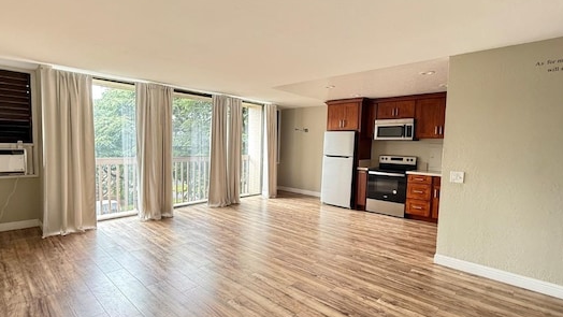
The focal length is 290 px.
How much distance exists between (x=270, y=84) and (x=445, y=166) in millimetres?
2687

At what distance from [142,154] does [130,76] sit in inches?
46.5

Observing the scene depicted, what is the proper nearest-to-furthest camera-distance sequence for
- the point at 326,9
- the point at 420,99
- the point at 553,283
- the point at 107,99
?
the point at 326,9, the point at 553,283, the point at 107,99, the point at 420,99

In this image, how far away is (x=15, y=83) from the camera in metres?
3.73

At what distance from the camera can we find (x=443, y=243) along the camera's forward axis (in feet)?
10.8

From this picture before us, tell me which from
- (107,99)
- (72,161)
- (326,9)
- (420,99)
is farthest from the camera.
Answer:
(420,99)

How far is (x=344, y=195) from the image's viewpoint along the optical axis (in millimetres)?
6063

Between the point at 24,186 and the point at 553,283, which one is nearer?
the point at 553,283

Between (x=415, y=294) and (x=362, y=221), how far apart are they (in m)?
2.44

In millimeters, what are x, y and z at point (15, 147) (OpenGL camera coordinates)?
(-3540, 142, -3717)

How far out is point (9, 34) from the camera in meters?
2.57

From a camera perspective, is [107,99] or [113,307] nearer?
[113,307]

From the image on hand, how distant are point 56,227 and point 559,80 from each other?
18.8 feet

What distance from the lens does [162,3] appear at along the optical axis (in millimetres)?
1983

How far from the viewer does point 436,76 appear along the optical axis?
4.04m

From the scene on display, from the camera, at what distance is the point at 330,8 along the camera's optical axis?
206cm

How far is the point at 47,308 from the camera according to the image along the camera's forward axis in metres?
2.13

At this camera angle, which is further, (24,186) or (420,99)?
(420,99)

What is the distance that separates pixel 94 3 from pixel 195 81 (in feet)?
8.24

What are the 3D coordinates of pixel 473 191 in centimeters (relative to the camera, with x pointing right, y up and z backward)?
(194, -34, -309)

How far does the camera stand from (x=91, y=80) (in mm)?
3984

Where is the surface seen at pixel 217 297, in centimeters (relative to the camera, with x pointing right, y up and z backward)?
(-54, -116, -242)

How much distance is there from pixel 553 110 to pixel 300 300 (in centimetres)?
273
